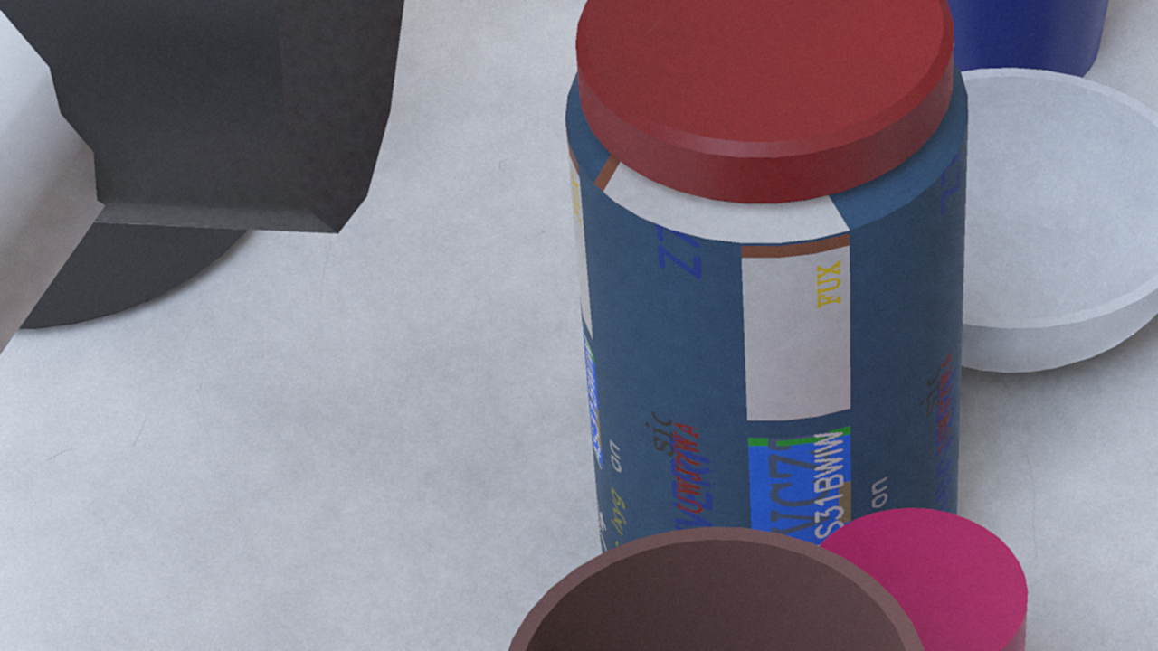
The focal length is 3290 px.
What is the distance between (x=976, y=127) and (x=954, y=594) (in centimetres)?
18.9

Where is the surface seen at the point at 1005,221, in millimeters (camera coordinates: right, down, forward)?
(101, -25, 779)

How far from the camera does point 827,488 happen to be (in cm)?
64.6

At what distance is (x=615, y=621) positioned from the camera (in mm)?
579

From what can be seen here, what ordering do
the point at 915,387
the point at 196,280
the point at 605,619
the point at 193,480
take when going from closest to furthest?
the point at 605,619 < the point at 915,387 < the point at 193,480 < the point at 196,280

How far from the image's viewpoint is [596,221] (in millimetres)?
620

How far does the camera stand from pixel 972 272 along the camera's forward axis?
76.7 centimetres

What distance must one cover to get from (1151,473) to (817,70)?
0.167 metres

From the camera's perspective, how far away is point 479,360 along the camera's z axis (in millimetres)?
761

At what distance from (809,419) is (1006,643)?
5.8 cm

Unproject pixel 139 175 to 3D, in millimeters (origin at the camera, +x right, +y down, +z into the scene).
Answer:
(-60, -20, 448)

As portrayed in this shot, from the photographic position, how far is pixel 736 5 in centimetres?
61.7

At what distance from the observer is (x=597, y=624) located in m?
0.576

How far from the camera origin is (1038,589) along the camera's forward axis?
0.701 meters

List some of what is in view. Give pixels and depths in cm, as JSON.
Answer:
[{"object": "jar", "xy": [769, 260], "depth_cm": 60.2}]

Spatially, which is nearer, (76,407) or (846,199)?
(846,199)

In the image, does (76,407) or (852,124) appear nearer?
(852,124)

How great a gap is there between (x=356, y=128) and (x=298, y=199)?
3.3 cm
